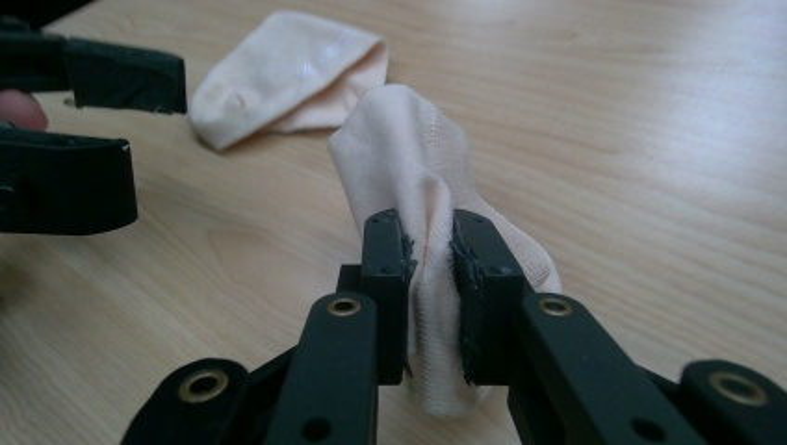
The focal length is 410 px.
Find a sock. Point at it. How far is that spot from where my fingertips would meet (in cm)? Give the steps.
Where the fingertips would meet: at (424, 245), depth ≈ 11.2 cm
Sock: at (284, 86), depth ≈ 23.1 cm
Ahead = object depth - fingertip depth = 23.1 - 11.2 = 11.9 cm
Right of the fingertips ≈ -7.1 cm
Down from the fingertips ≈ -8.5 cm
Total distance = sqrt(ahead^2 + right^2 + down^2) = sqrt(11.9^2 + (-7.1)^2 + (-8.5)^2) = 16.3 cm
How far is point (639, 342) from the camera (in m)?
0.14
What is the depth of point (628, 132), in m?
0.19
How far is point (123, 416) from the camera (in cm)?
14.2
